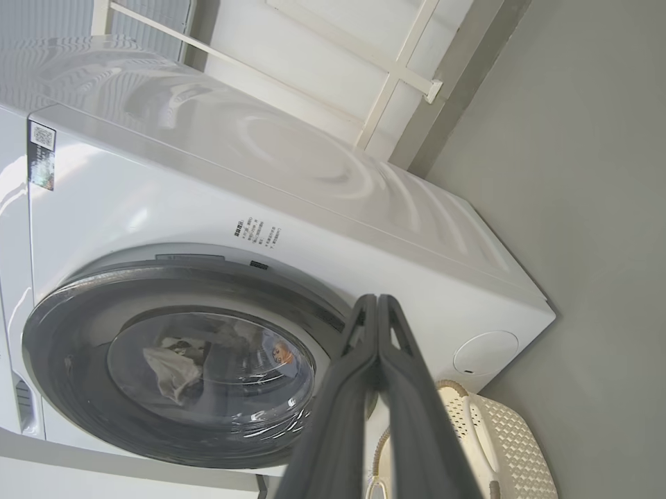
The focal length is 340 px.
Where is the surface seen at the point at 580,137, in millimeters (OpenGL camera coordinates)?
(412, 188, -522)

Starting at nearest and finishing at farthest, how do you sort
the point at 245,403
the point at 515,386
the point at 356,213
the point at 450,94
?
the point at 356,213 → the point at 515,386 → the point at 245,403 → the point at 450,94

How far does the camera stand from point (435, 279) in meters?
0.40

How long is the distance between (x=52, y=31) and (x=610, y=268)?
133.9 centimetres

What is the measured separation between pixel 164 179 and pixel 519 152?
0.64m

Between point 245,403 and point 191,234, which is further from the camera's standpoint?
point 245,403

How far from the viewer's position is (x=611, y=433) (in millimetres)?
348

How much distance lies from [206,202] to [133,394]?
35.3 cm

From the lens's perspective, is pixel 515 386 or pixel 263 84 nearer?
pixel 515 386

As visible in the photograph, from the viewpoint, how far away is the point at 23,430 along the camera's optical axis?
0.57 meters

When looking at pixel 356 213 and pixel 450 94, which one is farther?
pixel 450 94

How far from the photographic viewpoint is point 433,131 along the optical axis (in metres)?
0.91

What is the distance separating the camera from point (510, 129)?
0.71 m

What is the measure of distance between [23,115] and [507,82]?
872 millimetres

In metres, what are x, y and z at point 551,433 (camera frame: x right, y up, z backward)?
(0.289, -0.245, -0.418)

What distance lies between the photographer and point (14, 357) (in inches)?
18.51

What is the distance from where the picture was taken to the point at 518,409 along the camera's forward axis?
1.565 feet

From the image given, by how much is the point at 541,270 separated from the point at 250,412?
1.743 ft

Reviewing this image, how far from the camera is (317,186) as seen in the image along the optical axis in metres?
0.43

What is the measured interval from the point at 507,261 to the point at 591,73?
367 mm

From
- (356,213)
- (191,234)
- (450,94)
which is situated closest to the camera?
(191,234)

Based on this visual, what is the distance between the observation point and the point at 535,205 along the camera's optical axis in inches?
22.62

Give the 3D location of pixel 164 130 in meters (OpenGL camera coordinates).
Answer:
(-0.180, 0.128, -0.381)
